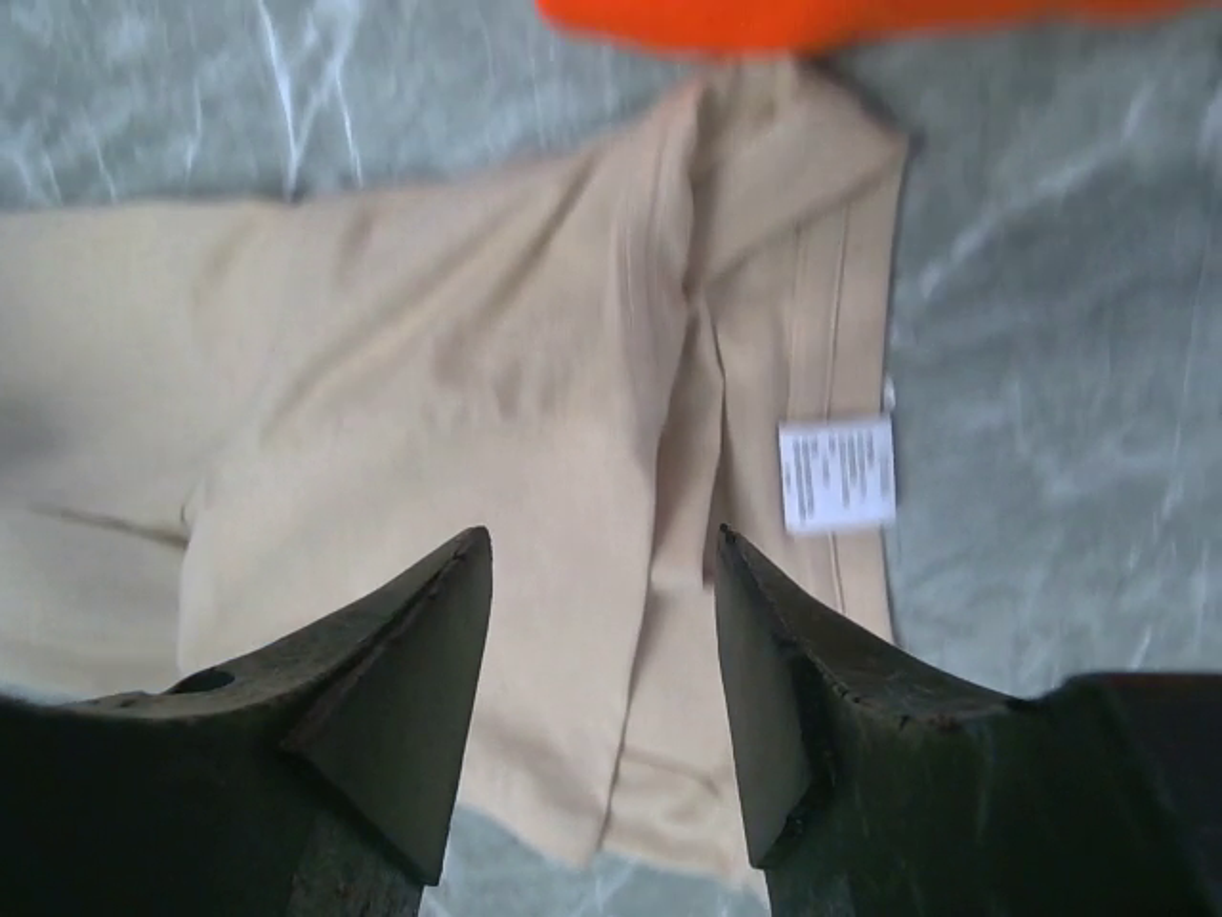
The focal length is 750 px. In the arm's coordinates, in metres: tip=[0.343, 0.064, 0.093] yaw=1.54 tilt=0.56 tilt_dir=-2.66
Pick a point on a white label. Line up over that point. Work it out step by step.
White label: pixel (837, 467)
Going straight down, the gripper lands at: (693, 415)
Gap right in the image: about 0.042 m
Gap up in the image: about -0.012 m
Image right, in the arm's axes = (cos(yaw), sin(yaw)) = (cos(1.54), sin(1.54)) = (0.031, 1.000)
Image up, in the arm's axes = (-sin(yaw), cos(yaw)) = (-1.000, 0.031)
Move = gap right * image right + gap up * image up = 0.042 * (0.031, 1.000) + (-0.012) * (-1.000, 0.031) = (0.013, 0.042) m
Target = tip + move = (0.343, 0.064) + (0.013, 0.042) = (0.356, 0.106) m
Distance to move = sqrt(0.013^2 + 0.042^2) = 0.044 m
Lined up before the move (within 0.02 m)? 0.044 >= 0.02, so no
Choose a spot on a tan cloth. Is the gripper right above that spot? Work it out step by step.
Tan cloth: pixel (264, 400)
Going straight down, the gripper lands at: (693, 415)
Gap right in the image: about -0.151 m
Gap up in the image: about -0.008 m
Image right, in the arm's axes = (cos(yaw), sin(yaw)) = (cos(1.54), sin(1.54)) = (0.031, 1.000)
Image up, in the arm's axes = (-sin(yaw), cos(yaw)) = (-1.000, 0.031)
Move = gap right * image right + gap up * image up = -0.151 * (0.031, 1.000) + (-0.008) * (-1.000, 0.031) = (0.003, -0.151) m
Target = tip + move = (0.343, 0.064) + (0.003, -0.151) = (0.346, -0.087) m
Distance to move = sqrt(0.003^2 + (-0.151)^2) = 0.151 m
Lined up (within 0.02 m)? 0.151 >= 0.02, so no
